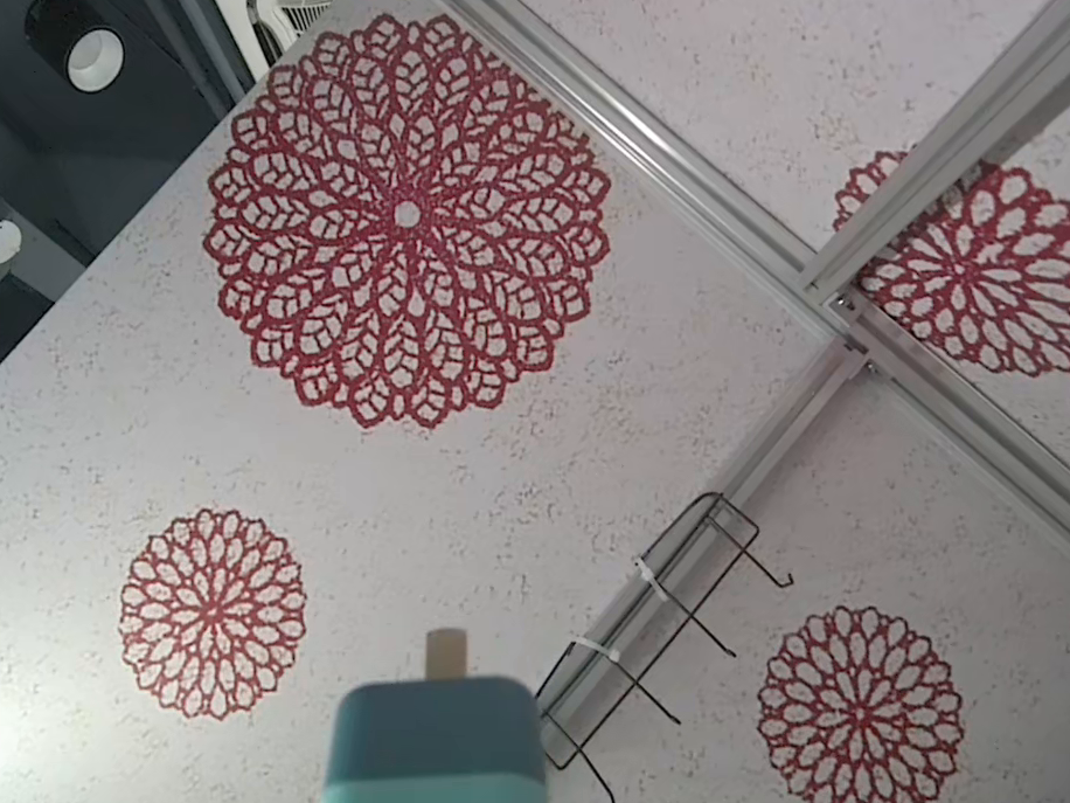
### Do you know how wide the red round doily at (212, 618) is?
approximately 16.1 centimetres

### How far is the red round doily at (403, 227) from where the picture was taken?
approximately 72.8 centimetres

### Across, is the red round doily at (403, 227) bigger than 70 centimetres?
no

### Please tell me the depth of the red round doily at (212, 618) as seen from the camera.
approximately 68.9 centimetres

